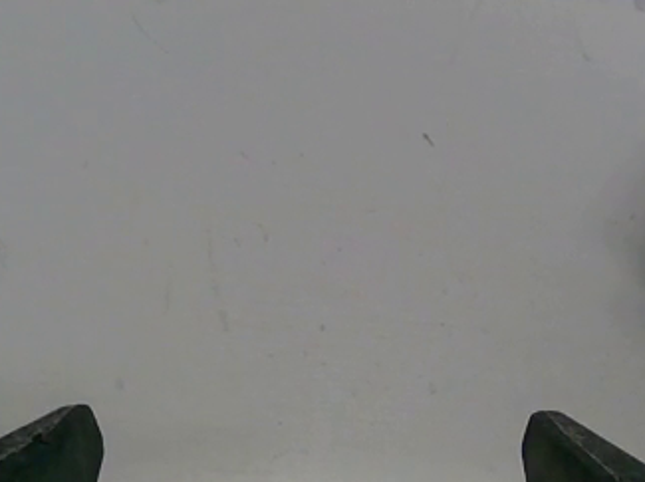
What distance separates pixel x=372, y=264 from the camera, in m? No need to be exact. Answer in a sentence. Pixel x=372, y=264 appears at a camera distance of 0.46 metres.
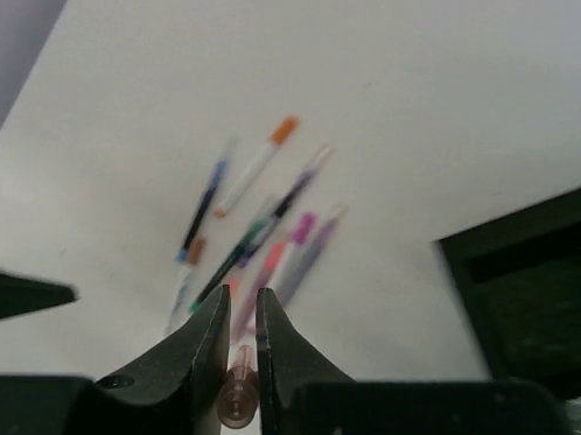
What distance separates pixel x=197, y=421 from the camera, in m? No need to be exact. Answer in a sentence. Pixel x=197, y=421 appears at a camera distance of 0.07 metres.
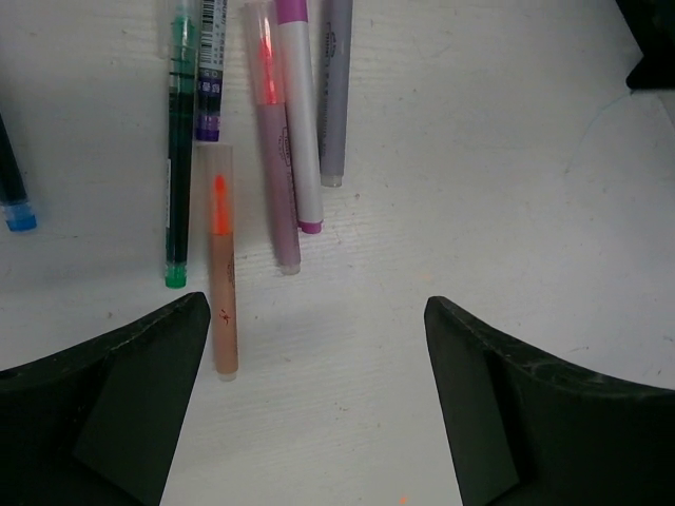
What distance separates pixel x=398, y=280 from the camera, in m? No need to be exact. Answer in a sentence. Pixel x=398, y=280 appears at a camera distance of 0.24 metres.
